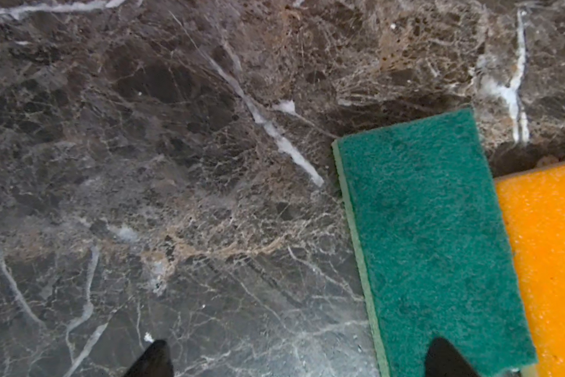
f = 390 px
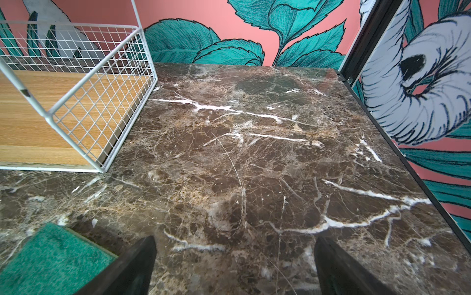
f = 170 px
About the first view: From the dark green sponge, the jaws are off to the left as seen in the photo.
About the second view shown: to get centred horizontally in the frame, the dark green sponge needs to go right.
